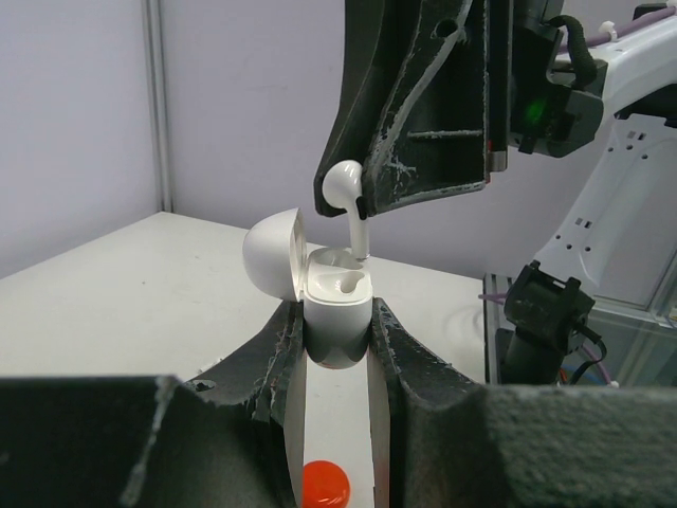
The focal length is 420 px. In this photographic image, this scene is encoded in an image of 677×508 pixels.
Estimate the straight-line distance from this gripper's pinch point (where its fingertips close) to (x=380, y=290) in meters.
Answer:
0.56

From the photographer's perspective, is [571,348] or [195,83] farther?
[195,83]

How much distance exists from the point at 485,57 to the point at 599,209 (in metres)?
0.35

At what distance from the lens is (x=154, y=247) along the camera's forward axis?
75.9 centimetres

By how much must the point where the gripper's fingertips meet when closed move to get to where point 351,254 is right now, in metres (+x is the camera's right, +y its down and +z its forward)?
(0.004, -0.019, -0.012)

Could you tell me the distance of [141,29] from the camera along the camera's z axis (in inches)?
31.39

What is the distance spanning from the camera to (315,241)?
2.889 feet

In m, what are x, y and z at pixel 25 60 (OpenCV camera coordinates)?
(-0.461, -0.290, 0.604)

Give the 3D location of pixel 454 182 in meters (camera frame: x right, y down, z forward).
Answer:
(0.047, -0.031, 0.171)

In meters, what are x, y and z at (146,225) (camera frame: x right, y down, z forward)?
(-0.394, -0.066, 0.846)

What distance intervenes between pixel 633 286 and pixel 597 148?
259 millimetres

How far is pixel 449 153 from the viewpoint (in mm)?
169

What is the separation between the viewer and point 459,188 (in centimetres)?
16.9

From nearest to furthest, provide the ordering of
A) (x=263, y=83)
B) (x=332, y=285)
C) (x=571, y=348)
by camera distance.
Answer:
(x=332, y=285)
(x=571, y=348)
(x=263, y=83)

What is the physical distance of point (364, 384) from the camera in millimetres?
488

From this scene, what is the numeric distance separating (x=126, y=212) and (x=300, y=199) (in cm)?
36.4

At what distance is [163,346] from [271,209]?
0.45 m

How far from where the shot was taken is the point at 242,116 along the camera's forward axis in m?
0.84

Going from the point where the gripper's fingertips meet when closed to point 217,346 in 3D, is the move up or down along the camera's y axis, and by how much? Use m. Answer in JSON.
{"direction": "down", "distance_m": 0.094}

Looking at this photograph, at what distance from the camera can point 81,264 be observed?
2.217ft

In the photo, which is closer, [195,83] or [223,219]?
[195,83]

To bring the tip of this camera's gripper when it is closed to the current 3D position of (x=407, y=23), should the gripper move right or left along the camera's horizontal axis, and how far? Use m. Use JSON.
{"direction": "right", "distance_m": 0.028}

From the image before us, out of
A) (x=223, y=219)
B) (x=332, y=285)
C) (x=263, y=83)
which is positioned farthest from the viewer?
(x=223, y=219)

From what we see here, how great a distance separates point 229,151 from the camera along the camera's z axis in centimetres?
87.9

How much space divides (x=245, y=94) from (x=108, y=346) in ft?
1.80

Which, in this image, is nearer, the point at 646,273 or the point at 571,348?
the point at 571,348

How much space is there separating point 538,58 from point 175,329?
49.8 cm
